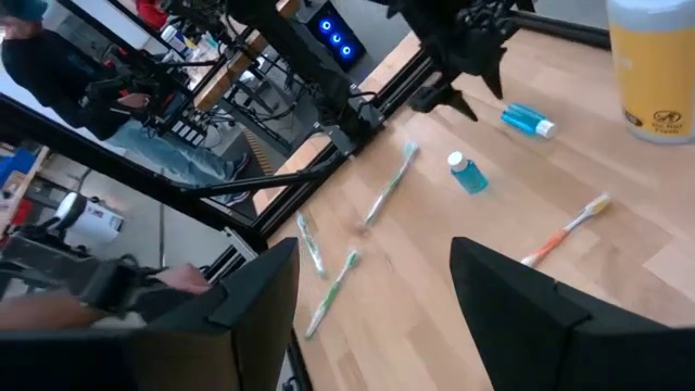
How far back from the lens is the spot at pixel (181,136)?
Somewhere near 2020 millimetres.
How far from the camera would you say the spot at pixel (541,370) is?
That's 66 millimetres.
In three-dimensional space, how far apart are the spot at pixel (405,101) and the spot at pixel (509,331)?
It's about 762 millimetres.
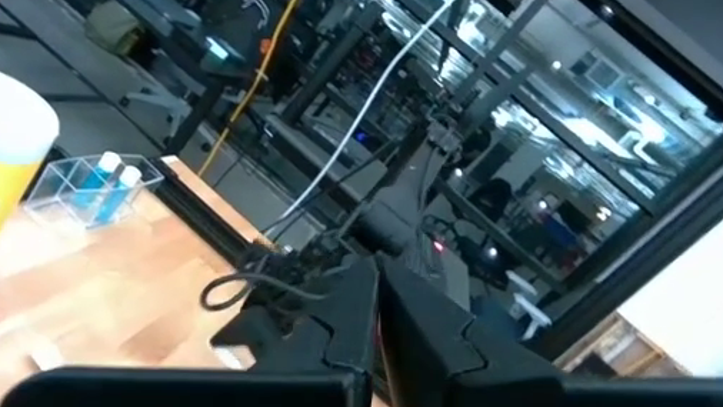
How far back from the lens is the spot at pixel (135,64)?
Somewhere near 3523 millimetres.
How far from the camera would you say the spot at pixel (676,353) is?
That's 3310 millimetres.
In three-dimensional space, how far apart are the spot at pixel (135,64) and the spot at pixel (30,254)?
It's about 3493 millimetres.
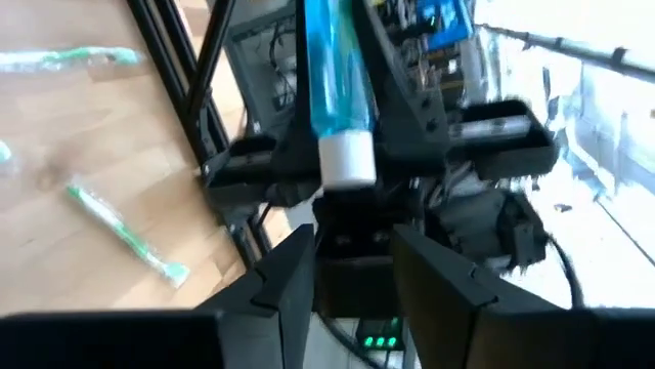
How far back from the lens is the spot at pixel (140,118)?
Somewhere near 447 millimetres.
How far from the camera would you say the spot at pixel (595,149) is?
That's 4094 millimetres.
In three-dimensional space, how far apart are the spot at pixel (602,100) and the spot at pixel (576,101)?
It's about 542 millimetres.
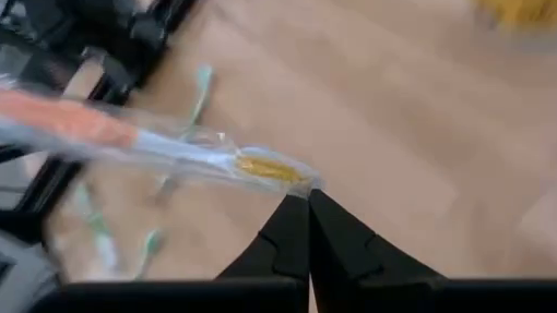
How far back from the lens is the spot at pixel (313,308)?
Somewhere near 356 millimetres.
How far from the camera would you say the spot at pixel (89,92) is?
That's 635 millimetres.
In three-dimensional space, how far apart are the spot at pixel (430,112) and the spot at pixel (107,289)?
It's about 353 millimetres.
